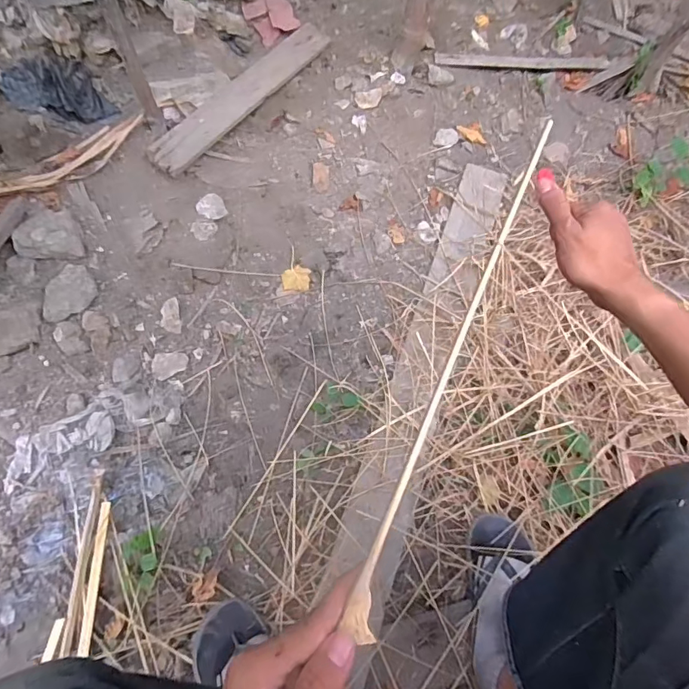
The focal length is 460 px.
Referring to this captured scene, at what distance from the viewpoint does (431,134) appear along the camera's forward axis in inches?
45.50

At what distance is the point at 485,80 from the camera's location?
3.943 feet

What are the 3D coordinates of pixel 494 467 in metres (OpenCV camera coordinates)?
(0.266, 0.218, 0.811)

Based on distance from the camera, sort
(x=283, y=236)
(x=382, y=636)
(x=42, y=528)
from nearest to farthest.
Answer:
(x=382, y=636) < (x=42, y=528) < (x=283, y=236)

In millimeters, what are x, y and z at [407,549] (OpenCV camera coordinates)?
(104, 335, 752)

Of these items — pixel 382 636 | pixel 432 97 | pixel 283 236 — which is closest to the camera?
pixel 382 636

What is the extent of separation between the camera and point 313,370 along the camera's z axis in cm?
92.2

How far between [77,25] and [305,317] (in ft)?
2.802

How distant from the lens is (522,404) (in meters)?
0.851

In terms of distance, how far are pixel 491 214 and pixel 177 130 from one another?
743mm

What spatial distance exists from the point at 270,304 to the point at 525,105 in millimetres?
866

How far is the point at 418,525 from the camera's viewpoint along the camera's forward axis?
0.781 metres

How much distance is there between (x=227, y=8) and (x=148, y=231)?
0.643 m

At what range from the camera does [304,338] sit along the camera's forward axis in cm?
95.5

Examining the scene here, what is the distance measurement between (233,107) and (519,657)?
3.886 ft

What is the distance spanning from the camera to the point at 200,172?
1042 mm

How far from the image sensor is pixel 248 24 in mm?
1166

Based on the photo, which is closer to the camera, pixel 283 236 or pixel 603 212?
pixel 603 212

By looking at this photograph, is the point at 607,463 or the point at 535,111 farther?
the point at 535,111

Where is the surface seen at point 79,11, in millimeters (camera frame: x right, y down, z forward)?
(-602, -759, 1048)

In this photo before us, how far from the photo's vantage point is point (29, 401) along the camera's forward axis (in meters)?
0.886

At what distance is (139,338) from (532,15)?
1360 mm

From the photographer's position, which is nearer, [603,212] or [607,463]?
[603,212]
